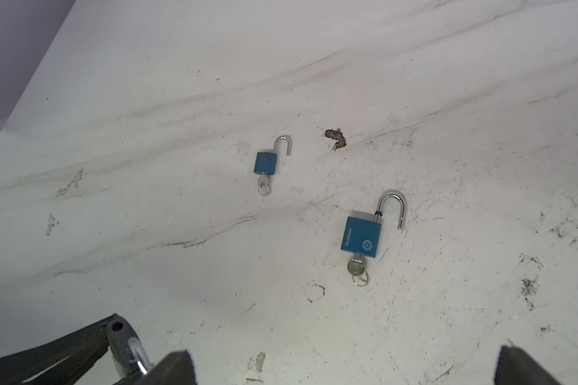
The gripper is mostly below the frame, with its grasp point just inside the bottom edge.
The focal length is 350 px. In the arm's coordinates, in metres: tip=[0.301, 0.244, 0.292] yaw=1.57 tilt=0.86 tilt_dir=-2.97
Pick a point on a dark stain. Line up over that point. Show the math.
Dark stain: pixel (331, 133)
Spot straight below the gripper: (391, 329)
Offset right in the image ≈ -0.062 m
Offset up in the image ≈ 0.209 m
Image right, in the arm's axes = (cos(yaw), sin(yaw)) = (cos(1.57), sin(1.57)) = (0.001, 1.000)
Image up, in the arm's axes = (-sin(yaw), cos(yaw)) = (-1.000, 0.001)
Move = offset right · image right + offset up · image up = -0.062 · (0.001, 1.000) + 0.209 · (-1.000, 0.001) = (-0.209, -0.062) m
Goal = tip + move = (0.301, 0.244) + (-0.209, -0.062) = (0.092, 0.182) m
Length of the move = √((-0.209)² + (-0.062)²) = 0.218 m
Lined up before the move (within 0.02 m)? 0.218 ≥ 0.02, so no
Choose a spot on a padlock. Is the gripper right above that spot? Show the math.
Padlock: pixel (265, 165)
Spot straight below the gripper: (391, 329)
Offset right in the image ≈ -0.140 m
Offset up in the image ≈ 0.172 m
Image right, in the arm's axes = (cos(yaw), sin(yaw)) = (cos(1.57), sin(1.57)) = (0.001, 1.000)
Image up, in the arm's axes = (-sin(yaw), cos(yaw)) = (-1.000, 0.001)
Move = offset right · image right + offset up · image up = -0.140 · (0.001, 1.000) + 0.172 · (-1.000, 0.001) = (-0.172, -0.140) m
Goal = tip + move = (0.301, 0.244) + (-0.172, -0.140) = (0.129, 0.104) m
Length of the move = √((-0.172)² + (-0.140)²) = 0.222 m
Lined up (within 0.02 m)? 0.222 ≥ 0.02, so no
